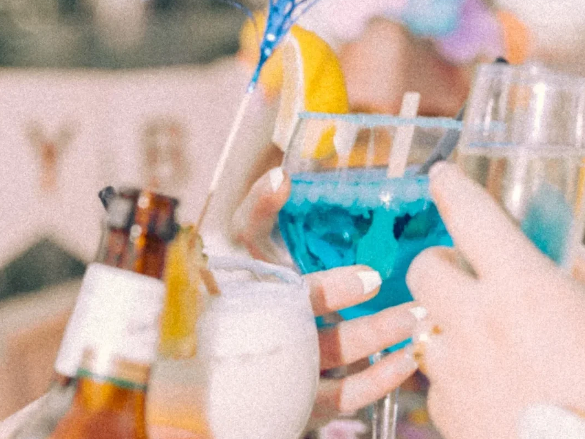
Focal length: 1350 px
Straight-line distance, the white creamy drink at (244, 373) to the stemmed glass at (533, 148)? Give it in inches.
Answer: 6.1 in
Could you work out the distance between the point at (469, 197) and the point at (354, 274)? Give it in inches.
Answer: 3.0 in
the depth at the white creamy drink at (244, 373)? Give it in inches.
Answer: 20.7 in
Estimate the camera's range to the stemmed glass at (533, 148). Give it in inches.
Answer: 22.6 in
